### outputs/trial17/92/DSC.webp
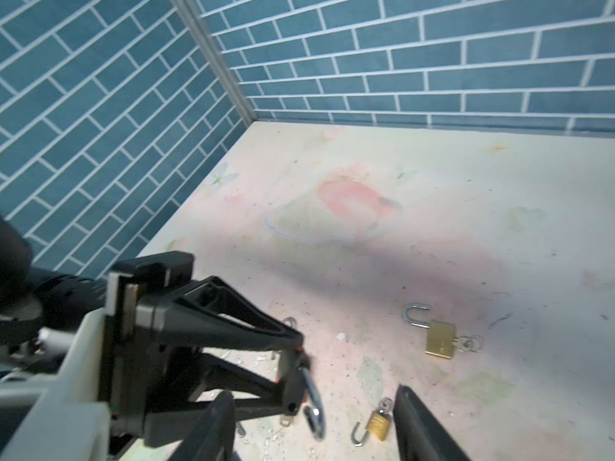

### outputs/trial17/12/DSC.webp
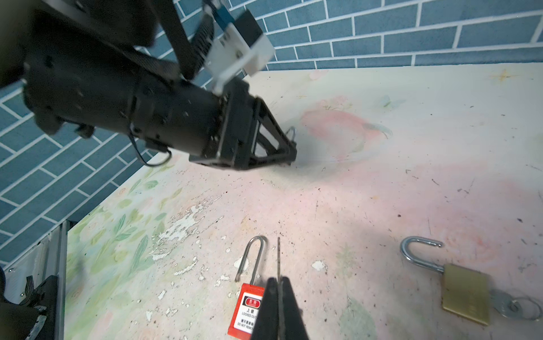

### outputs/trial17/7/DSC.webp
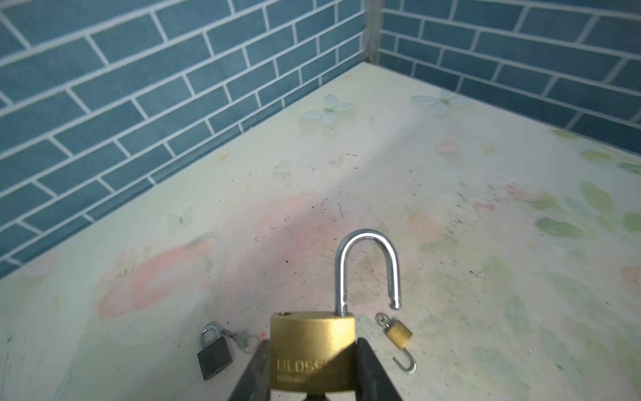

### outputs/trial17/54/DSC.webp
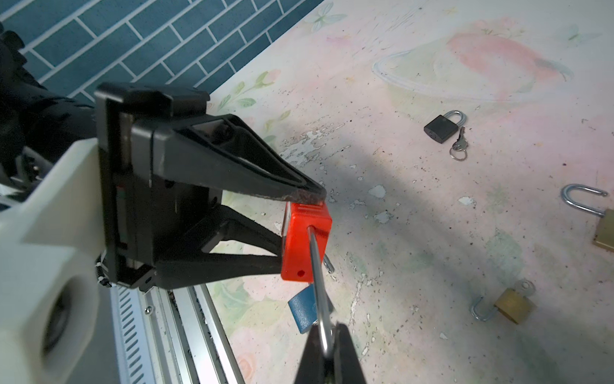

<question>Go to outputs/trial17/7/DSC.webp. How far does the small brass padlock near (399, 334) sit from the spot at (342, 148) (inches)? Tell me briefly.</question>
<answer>Somewhere around 12in.</answer>
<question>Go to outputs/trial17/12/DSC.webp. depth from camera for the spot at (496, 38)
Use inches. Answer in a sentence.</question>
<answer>Its depth is about 12in.</answer>
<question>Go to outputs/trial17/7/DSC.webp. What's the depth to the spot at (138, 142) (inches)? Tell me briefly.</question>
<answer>Estimated at 16in.</answer>
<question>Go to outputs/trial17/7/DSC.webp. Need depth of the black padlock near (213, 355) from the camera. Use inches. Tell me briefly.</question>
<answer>Approximately 10in.</answer>
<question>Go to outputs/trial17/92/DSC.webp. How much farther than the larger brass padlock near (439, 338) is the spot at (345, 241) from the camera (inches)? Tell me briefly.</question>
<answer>Around 6in deeper.</answer>
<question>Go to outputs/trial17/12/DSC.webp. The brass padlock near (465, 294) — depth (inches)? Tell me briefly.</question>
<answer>Approximately 6in.</answer>
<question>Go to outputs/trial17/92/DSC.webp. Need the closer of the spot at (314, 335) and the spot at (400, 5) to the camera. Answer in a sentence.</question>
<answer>The spot at (314, 335) is closest.</answer>
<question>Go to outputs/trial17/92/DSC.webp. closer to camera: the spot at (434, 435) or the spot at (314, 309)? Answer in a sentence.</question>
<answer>The spot at (434, 435) is closest.</answer>
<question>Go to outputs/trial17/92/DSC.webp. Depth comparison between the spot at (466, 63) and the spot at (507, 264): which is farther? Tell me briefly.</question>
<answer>The spot at (466, 63), I'd say.</answer>
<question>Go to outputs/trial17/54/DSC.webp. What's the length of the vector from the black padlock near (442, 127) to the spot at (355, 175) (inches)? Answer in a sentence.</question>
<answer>I get 5in.</answer>
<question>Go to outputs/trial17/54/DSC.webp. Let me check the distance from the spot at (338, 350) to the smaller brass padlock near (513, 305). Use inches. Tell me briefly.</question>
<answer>Around 9in.</answer>
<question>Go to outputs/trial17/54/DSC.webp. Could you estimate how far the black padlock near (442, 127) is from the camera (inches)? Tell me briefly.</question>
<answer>Looks like 12in.</answer>
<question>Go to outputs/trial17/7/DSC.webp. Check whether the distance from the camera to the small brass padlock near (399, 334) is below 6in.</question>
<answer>no</answer>
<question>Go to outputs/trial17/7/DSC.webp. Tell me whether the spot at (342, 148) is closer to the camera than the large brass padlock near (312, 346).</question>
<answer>no</answer>
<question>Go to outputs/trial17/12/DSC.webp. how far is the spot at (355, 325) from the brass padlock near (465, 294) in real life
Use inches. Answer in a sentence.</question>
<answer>It comes to 4in.</answer>
